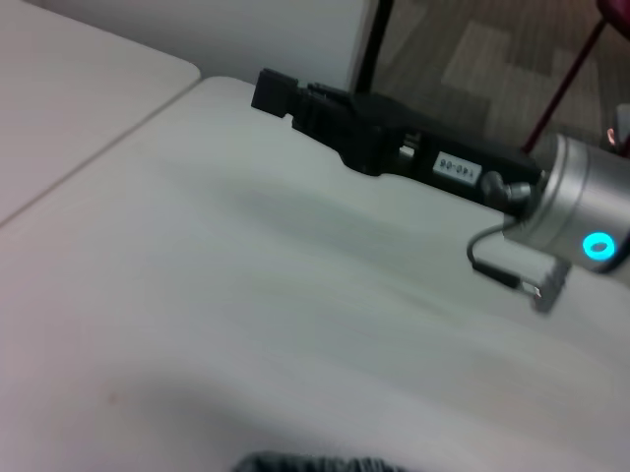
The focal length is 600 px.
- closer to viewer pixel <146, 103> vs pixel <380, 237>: Pixel <380, 237>.
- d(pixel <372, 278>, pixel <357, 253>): 2.9 centimetres.
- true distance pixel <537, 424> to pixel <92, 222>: 33.1 centimetres.
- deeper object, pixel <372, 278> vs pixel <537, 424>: Pixel <372, 278>.
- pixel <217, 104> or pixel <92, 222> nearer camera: Pixel <92, 222>.
